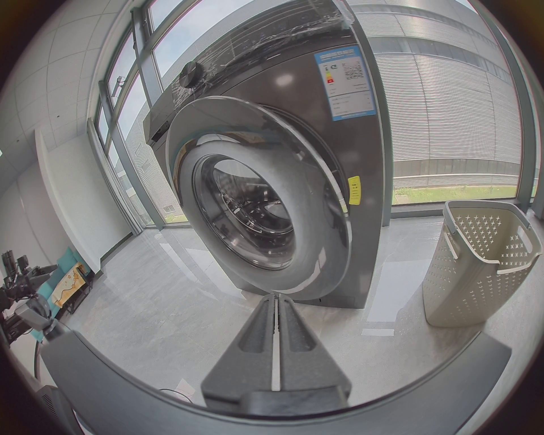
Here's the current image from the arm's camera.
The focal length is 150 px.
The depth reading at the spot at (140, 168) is 65.6 in.
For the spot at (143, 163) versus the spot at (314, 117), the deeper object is the spot at (143, 163).
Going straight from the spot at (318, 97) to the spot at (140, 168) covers 101.3 in.
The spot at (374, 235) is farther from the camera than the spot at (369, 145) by 3.1 in.
